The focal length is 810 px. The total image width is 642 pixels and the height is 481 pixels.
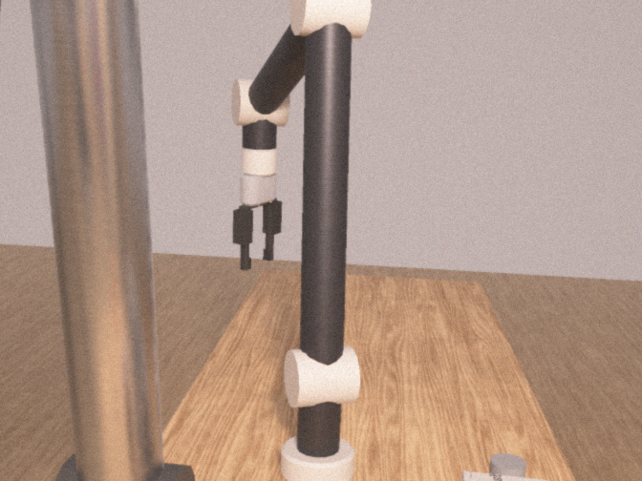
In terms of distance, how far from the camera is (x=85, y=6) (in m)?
0.514

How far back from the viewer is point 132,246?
0.582 meters

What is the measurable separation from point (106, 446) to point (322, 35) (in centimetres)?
52.8

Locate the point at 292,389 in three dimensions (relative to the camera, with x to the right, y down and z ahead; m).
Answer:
(-0.035, 0.184, 0.996)

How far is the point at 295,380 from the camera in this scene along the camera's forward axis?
98.3 cm

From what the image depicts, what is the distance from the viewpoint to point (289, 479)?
3.300 feet

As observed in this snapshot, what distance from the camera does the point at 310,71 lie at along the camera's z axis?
94.7 cm

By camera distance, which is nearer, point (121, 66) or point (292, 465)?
point (121, 66)

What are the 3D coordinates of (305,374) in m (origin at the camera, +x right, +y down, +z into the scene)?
(-0.019, 0.161, 0.971)

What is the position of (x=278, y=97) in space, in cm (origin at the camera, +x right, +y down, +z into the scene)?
(-6.2, -20.7, 117.3)

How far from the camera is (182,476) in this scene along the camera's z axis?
0.684 meters

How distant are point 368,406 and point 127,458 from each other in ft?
2.198

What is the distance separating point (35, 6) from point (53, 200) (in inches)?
5.23

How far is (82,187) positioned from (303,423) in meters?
0.543

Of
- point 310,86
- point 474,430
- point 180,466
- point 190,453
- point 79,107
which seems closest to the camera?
point 79,107

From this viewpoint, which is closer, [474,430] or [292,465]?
[292,465]

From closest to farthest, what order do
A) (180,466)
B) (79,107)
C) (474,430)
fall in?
(79,107) → (180,466) → (474,430)

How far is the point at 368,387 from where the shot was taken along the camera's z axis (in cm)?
133.3

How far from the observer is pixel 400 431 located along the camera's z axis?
1.172 m

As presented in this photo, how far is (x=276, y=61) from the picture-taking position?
3.550ft

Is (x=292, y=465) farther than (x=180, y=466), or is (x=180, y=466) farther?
(x=292, y=465)

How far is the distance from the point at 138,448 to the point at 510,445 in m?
0.665

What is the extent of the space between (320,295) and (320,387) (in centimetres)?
11.2
